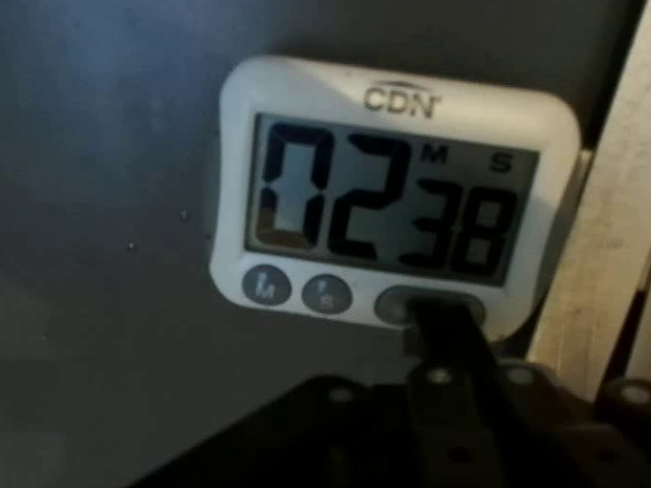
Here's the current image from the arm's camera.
The estimated depth of the wide oval button from the camera is 17.0 cm.
From where the picture was taken, the CDN timer is about 15.2 cm away.
A grasp on the CDN timer requires a jaw opening of about 7.7 cm.
